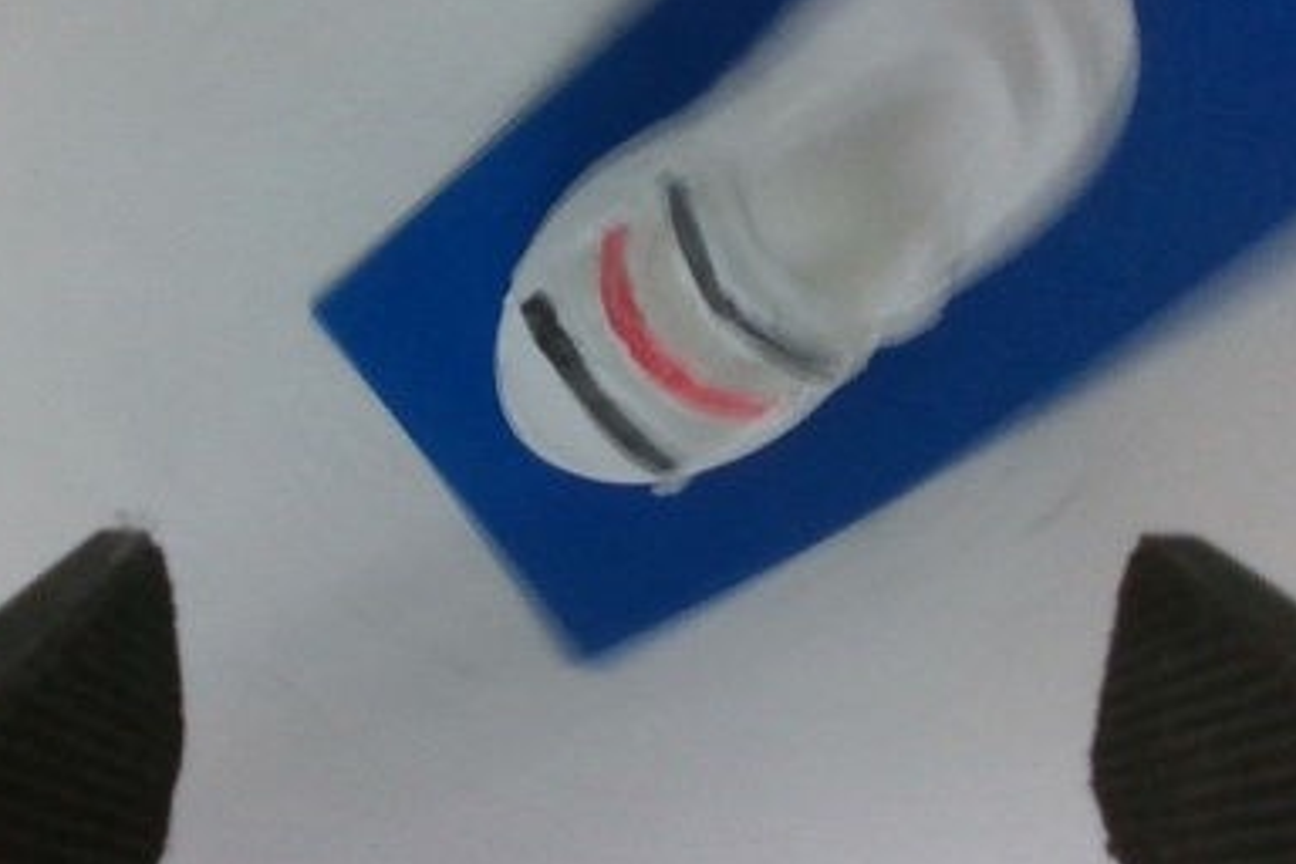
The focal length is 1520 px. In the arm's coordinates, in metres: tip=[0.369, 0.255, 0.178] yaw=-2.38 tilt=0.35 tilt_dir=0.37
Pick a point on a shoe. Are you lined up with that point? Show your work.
Shoe: pixel (821, 210)
Spot straight below the gripper: (846, 312)
Gap right in the image ≈ -0.004 m
Gap up in the image ≈ 0.016 m
Image right, in the arm's axes = (cos(yaw), sin(yaw)) = (cos(-2.38), sin(-2.38)) = (-0.724, -0.690)
Image up, in the arm's axes = (-sin(yaw), cos(yaw)) = (0.690, -0.724)
Move = gap right × image right + gap up × image up = -0.004 × (-0.724, -0.690) + 0.016 × (0.690, -0.724) = (0.014, -0.009) m
Target = tip + move = (0.369, 0.255) + (0.014, -0.009) = (0.383, 0.246) m
Distance to move = √(0.014² + (-0.009)²) = 0.017 m
Lined up (within 0.02 m)? 0.017 < 0.02, so yes
